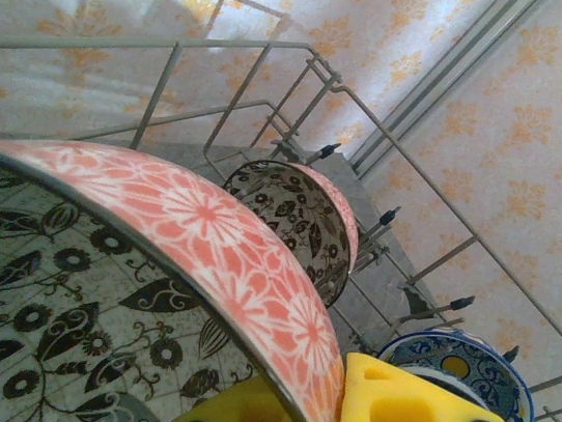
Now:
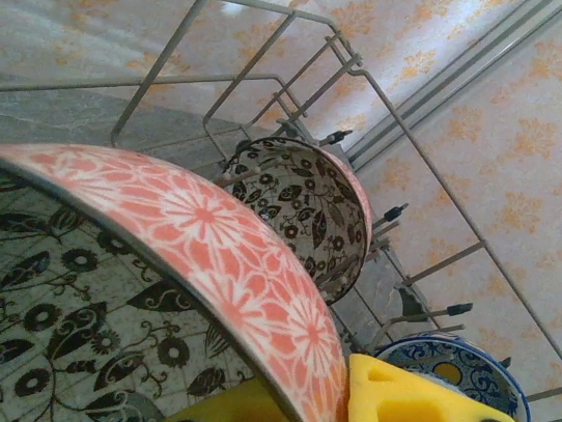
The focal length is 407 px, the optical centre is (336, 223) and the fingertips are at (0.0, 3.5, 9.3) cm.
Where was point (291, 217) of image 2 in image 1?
[289, 230]
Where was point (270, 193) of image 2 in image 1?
[267, 210]
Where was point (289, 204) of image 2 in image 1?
[286, 219]
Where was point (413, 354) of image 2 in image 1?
[419, 349]
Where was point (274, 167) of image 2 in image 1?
[266, 186]
